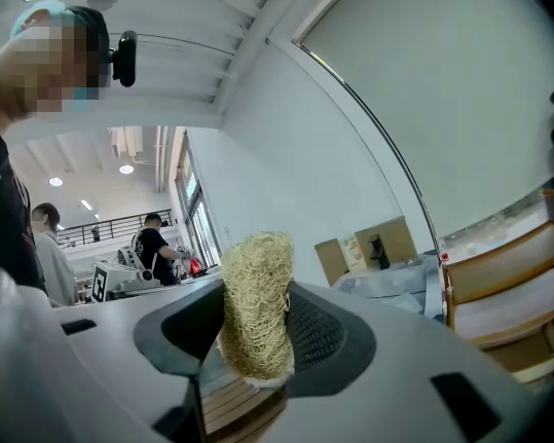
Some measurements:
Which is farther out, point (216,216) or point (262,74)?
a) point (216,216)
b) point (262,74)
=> a) point (216,216)
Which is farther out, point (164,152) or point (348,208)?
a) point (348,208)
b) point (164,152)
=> b) point (164,152)
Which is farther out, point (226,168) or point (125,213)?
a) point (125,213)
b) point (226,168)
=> a) point (125,213)
